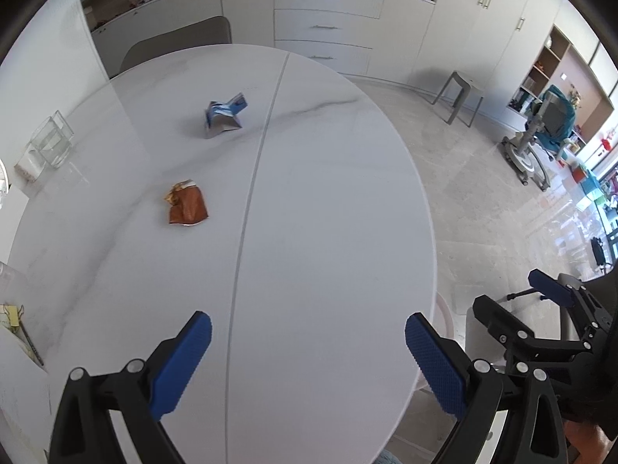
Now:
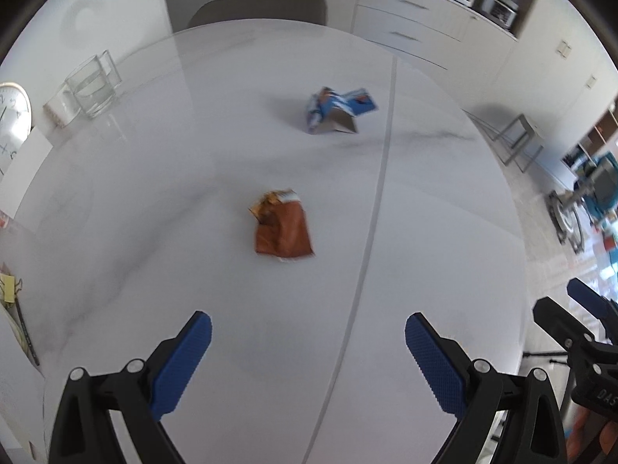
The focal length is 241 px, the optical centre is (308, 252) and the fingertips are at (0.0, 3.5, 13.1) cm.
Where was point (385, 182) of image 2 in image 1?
[261, 157]
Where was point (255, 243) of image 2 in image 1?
[169, 219]
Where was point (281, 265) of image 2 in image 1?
[189, 231]
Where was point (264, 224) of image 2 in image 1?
[175, 205]
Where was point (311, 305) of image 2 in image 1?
[209, 251]
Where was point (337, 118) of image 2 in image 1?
[223, 121]
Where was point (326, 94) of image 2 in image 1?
[212, 106]
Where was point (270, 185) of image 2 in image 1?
[178, 180]
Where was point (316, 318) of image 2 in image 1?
[213, 259]
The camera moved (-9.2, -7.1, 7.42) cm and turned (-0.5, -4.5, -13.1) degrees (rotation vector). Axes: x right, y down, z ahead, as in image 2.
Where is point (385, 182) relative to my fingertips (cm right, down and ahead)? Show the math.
Same point in image 1: (261, 157)
Lens distortion: too large to triangulate
Depth ≈ 24.6 cm
Right of the camera ≈ 8.4 cm
Down from the camera ≈ -7.6 cm
Offset = (right, down, depth) - fingertips = (8.4, -7.6, 24.6) - (0.0, 3.5, 13.1) = (8.4, -11.1, 11.5) cm
Between the fingers? no
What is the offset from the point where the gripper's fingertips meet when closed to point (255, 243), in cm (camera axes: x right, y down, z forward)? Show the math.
Same point in image 1: (169, 219)
Lens distortion: too large to triangulate
Depth ≈ 19.7 cm
Right of the camera = (x - centre x) × depth / focal length = (255 - 308) × 19.7 / 241 = -4.3 cm
Down from the camera = (y - centre y) × depth / focal length = (243 - 252) × 19.7 / 241 = -0.7 cm
Offset = (right, down, depth) - fingertips = (-4.3, -0.7, 19.7) - (0.0, 3.5, 13.1) = (-4.3, -4.2, 6.6) cm
Between the fingers? no
